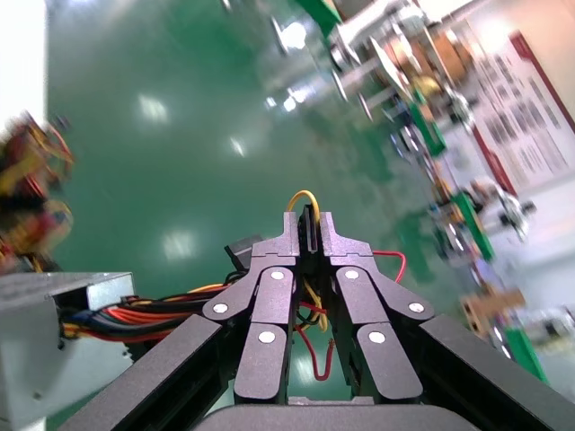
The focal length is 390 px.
camera-to-point (48, 145) distance (mm):
417
deeper of point (21, 39) and point (43, 198):
point (21, 39)
depth of point (18, 175) (mm):
398
point (19, 232) depth (mm):
371
